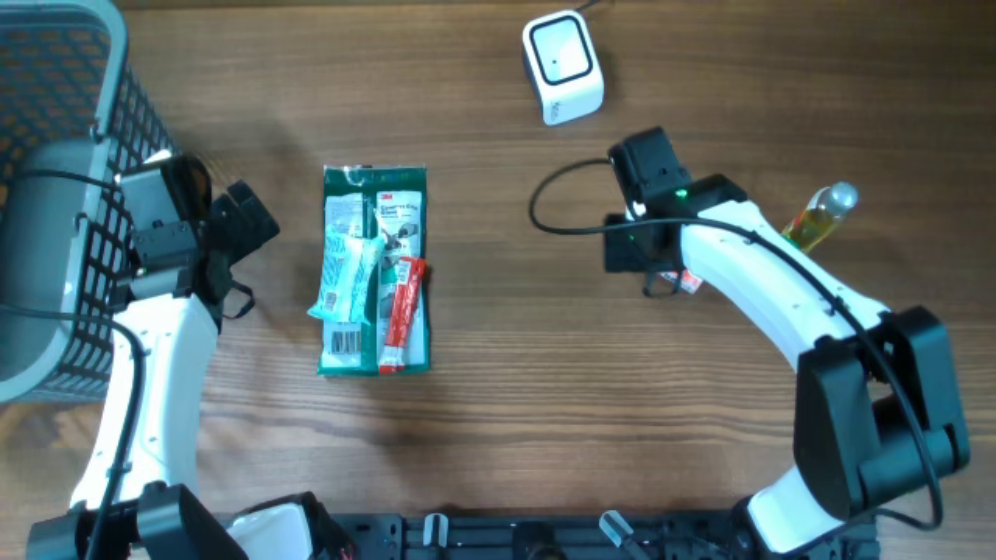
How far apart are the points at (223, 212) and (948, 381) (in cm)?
64.7
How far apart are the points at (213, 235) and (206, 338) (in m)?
0.16
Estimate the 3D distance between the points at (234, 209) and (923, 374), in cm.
62.4
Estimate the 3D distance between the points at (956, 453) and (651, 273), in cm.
38.7
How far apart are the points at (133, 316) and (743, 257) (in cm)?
46.4
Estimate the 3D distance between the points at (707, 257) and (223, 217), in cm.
47.9
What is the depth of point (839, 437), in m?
0.44
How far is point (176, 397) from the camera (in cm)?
48.5
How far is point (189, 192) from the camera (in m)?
0.62
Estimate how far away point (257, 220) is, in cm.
76.0
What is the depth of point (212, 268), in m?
0.58
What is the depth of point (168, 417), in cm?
46.6
